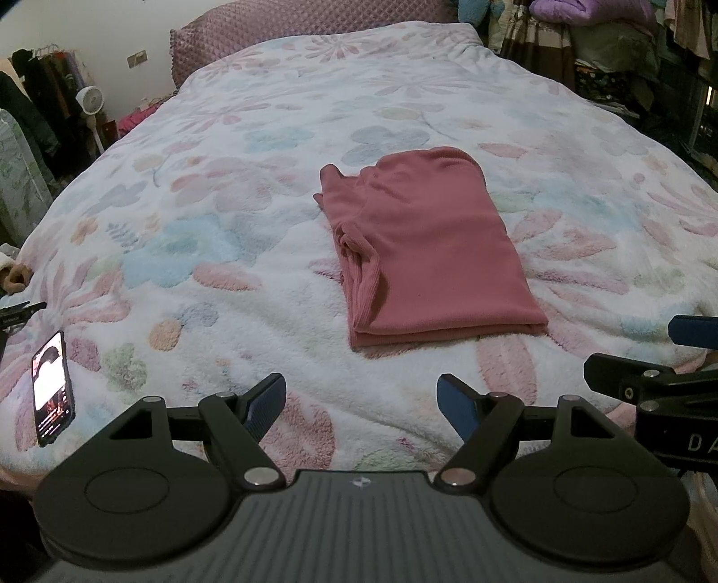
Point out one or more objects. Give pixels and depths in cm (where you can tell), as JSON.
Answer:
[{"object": "bed", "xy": [225, 202], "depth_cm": 45.9}, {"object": "lit phone", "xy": [53, 389]}, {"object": "pink garment", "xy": [426, 251], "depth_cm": 32.5}]

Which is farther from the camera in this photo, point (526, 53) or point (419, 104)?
point (526, 53)

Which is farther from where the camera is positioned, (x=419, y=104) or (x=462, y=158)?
(x=419, y=104)

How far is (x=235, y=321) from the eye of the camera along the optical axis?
0.289 m

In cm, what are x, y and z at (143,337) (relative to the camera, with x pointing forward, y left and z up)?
(27.2, 20.9, -3.7)

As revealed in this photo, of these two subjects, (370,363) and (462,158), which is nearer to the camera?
(370,363)

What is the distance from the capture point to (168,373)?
24.7 centimetres

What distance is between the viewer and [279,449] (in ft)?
0.709

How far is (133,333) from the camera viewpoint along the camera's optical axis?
0.910 feet

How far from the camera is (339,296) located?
31.2 cm

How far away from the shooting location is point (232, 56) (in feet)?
4.838

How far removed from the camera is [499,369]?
23.8cm

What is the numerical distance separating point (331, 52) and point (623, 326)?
1813 millimetres

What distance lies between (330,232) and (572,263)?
11.25 inches

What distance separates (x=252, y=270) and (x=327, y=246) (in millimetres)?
87

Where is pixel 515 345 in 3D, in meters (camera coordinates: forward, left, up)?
(0.254, -0.128, -0.039)

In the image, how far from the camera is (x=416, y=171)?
398 millimetres

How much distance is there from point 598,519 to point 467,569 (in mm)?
27
